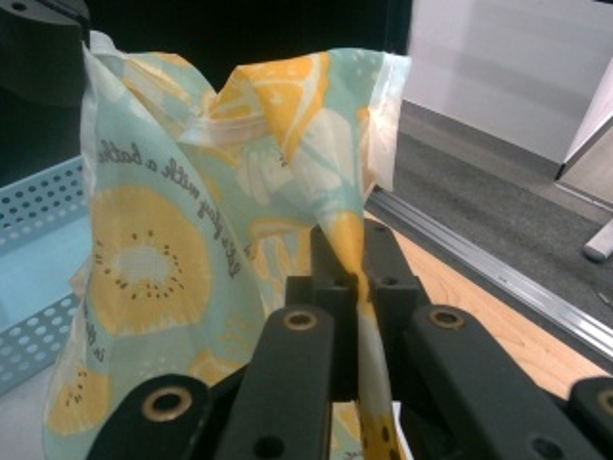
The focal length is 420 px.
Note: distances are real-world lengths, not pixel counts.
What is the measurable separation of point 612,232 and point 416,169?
0.679 m

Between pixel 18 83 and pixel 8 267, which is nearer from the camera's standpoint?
pixel 18 83

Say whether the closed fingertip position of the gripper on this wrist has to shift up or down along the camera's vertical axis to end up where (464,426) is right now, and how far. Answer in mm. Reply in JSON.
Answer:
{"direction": "down", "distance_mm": 17}

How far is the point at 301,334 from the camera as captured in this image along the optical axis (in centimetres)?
6.6

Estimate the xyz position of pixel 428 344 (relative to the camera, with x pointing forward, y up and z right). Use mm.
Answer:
(64, -17, 19)

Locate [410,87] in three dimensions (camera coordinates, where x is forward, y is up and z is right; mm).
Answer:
(1841, 634, 464)

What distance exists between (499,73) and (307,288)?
66.87 inches

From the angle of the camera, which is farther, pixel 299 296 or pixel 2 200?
pixel 2 200

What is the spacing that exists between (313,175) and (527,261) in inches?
54.72

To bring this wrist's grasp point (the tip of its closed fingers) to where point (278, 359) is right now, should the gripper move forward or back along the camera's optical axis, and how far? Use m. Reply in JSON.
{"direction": "back", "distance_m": 0.052}

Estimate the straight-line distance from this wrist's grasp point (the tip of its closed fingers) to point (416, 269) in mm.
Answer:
419

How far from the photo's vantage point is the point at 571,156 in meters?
1.536

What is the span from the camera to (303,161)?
9.6 centimetres

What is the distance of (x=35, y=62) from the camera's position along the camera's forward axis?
98 mm

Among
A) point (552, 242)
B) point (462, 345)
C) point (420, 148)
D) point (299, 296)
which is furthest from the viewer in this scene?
point (420, 148)

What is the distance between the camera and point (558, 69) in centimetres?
136.4

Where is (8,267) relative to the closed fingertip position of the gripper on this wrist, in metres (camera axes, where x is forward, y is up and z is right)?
(0.392, -0.039, -0.371)

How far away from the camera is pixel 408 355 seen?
0.071 m

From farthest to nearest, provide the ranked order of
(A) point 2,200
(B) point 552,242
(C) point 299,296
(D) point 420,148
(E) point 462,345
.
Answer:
(D) point 420,148
(B) point 552,242
(A) point 2,200
(C) point 299,296
(E) point 462,345

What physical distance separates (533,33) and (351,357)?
5.330 feet

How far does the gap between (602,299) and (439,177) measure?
673 millimetres

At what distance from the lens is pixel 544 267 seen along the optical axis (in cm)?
127.7

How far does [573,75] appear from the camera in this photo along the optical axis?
52.88 inches

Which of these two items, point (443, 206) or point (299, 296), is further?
point (443, 206)

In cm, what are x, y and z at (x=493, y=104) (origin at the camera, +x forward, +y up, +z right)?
(159.6, 48.5, 72.2)

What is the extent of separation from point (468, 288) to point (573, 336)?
2.754 feet

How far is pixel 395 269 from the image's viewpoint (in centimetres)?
8.4
